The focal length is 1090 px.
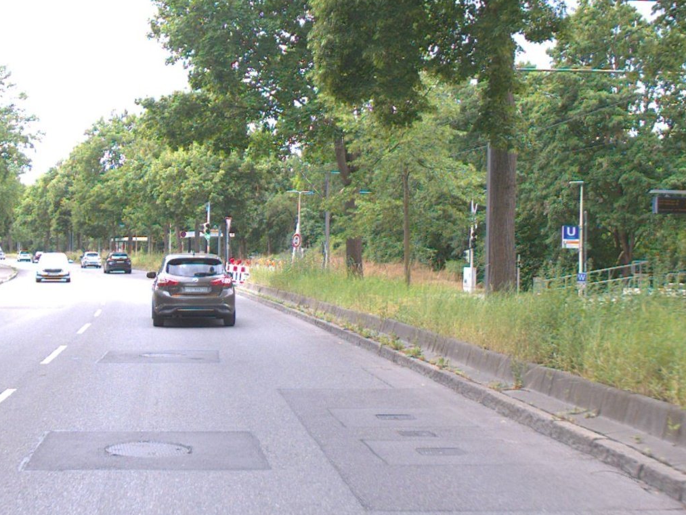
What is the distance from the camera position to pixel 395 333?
56.5 ft

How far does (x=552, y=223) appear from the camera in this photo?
5911 centimetres

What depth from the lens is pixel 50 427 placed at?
31.3 ft

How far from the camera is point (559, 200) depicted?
5854 cm

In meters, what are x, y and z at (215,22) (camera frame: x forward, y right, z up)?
(30.97, -3.65, 6.41)

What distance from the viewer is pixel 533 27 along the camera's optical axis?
1861 centimetres

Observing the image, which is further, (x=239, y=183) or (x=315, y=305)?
(x=239, y=183)

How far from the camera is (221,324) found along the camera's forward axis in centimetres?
2419

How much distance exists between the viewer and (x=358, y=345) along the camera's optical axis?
18.7 meters

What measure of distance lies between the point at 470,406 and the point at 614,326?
178 centimetres

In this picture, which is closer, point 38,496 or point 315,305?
point 38,496

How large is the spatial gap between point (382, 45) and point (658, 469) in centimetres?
1154

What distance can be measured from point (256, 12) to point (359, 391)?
71.5 ft

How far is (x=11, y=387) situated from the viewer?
1250 centimetres

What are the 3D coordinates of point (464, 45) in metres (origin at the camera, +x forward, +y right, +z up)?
(21.47, 2.33, 3.91)

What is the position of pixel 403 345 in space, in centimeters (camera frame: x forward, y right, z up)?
(1650, 90, -126)

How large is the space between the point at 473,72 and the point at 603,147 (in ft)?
135

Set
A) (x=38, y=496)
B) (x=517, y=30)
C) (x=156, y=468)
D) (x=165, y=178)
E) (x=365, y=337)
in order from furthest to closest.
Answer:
1. (x=165, y=178)
2. (x=365, y=337)
3. (x=517, y=30)
4. (x=156, y=468)
5. (x=38, y=496)

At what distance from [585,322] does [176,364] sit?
6.20m

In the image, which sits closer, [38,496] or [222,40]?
[38,496]

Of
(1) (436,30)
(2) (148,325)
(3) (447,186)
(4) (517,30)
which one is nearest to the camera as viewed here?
(4) (517,30)

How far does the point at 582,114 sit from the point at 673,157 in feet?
16.7

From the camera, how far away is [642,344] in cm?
952
